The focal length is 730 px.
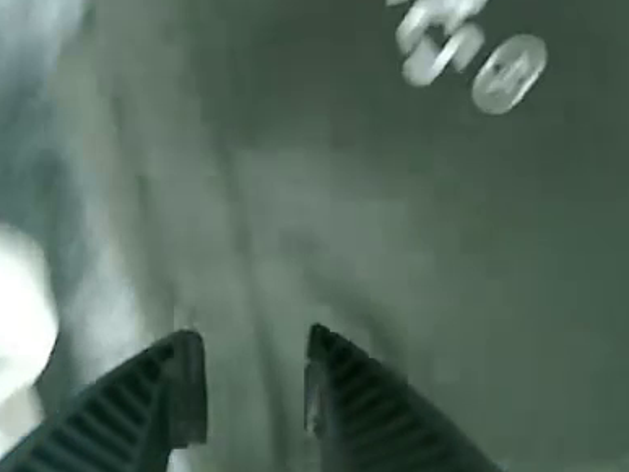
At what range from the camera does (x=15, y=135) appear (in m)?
0.176

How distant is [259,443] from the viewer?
19.7cm

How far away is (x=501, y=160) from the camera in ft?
0.601

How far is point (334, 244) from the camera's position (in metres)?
0.184

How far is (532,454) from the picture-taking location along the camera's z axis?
19.7cm

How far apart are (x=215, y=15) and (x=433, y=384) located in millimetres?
105

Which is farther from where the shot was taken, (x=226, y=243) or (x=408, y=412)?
(x=226, y=243)

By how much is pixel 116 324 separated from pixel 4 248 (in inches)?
1.70

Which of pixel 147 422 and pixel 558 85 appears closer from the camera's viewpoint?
pixel 147 422

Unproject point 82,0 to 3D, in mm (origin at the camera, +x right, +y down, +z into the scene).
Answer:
(-55, -55, 169)

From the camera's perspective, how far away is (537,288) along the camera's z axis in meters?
0.190

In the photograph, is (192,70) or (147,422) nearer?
(147,422)

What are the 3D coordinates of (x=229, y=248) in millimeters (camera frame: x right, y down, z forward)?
(-21, 3, 185)

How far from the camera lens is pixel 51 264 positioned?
0.184 metres

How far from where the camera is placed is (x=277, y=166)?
18.1cm

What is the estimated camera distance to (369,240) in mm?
184

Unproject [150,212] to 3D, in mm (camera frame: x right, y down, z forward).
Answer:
(-41, -6, 182)

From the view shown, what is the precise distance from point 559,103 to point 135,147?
10.2 cm

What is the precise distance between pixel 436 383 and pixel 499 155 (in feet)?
0.191

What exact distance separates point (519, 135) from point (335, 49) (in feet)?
0.161
